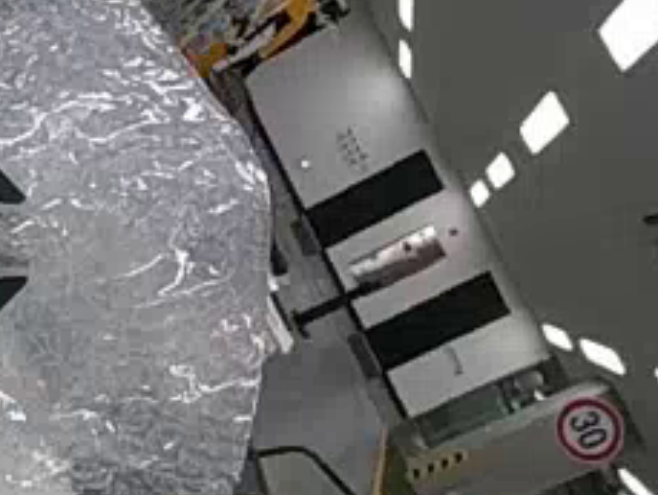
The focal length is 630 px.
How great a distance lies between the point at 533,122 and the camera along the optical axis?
549.7 centimetres

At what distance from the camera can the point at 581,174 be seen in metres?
5.067

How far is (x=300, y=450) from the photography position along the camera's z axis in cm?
215.6

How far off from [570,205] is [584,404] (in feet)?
6.368

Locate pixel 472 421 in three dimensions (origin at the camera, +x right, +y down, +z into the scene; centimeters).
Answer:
(230.0, 282.2, 1039.3)

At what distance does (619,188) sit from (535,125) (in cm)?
113.5

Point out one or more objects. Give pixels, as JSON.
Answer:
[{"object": "bunched bubble wrap", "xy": [119, 240]}]

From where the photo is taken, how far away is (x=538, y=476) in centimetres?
774.4

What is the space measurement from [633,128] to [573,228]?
220.8 centimetres

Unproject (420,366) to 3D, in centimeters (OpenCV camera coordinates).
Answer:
(149.5, 197.8, 1055.7)

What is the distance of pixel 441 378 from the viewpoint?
34.455ft

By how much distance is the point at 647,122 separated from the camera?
3.648 meters

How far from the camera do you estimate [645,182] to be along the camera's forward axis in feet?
13.326

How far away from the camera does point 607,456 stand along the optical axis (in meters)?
4.552

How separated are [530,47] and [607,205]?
4.377ft
